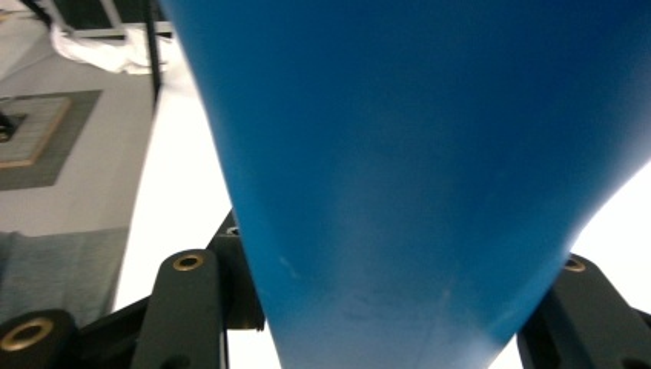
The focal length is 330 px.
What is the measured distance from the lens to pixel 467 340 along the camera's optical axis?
67 millimetres

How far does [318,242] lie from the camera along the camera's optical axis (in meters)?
0.051

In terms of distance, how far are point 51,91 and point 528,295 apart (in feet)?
6.410

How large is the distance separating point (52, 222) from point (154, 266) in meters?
1.077

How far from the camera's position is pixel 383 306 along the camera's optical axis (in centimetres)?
5.9

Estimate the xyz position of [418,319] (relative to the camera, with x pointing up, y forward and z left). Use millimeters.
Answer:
(-24, 60, -17)

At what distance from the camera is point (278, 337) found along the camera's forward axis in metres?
0.077

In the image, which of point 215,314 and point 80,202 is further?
point 80,202

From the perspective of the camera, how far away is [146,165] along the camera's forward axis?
296mm

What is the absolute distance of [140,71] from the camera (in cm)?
160.4

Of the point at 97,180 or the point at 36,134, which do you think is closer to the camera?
the point at 97,180

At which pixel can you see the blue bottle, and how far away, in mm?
(415,168), 40 mm

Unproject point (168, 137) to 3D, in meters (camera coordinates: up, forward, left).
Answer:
(0.045, 0.321, 0.151)

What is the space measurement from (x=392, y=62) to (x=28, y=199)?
1.429 meters

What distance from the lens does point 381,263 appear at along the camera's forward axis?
51mm

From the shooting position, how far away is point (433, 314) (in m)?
0.060

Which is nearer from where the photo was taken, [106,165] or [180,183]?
[180,183]
